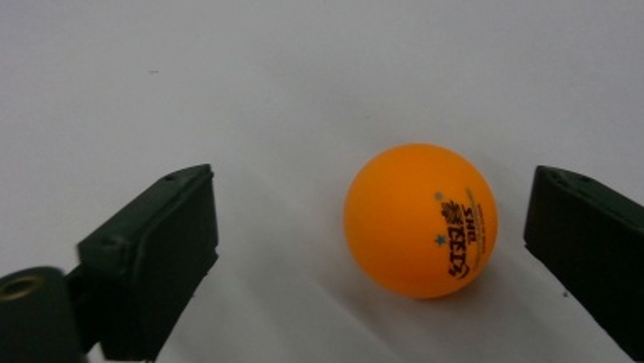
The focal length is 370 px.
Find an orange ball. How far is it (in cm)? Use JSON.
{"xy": [420, 208], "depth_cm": 8.1}
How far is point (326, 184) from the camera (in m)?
0.122
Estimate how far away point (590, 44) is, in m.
0.151
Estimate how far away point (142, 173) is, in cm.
12.3
